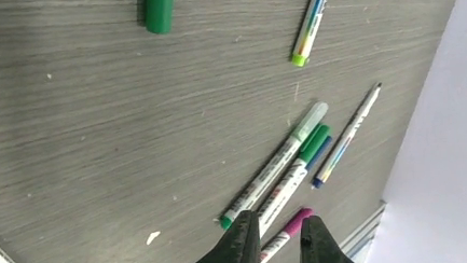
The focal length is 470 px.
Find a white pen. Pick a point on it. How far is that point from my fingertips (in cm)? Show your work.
Where the fingertips would meet: at (275, 218), depth ~ 14.9 cm
White pen: at (250, 196), depth ~ 35.5 cm
Forward = object depth - fingertip depth = 35.5 - 14.9 = 20.6 cm
Right of the fingertips ~ -2.2 cm
Down from the fingertips ~ 0.8 cm
Total distance = sqrt(forward**2 + right**2 + down**2) = sqrt(20.6**2 + (-2.2)**2 + 0.8**2) = 20.7 cm
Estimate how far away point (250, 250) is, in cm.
10.9
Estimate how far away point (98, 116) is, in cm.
21.0
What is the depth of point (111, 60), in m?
0.202
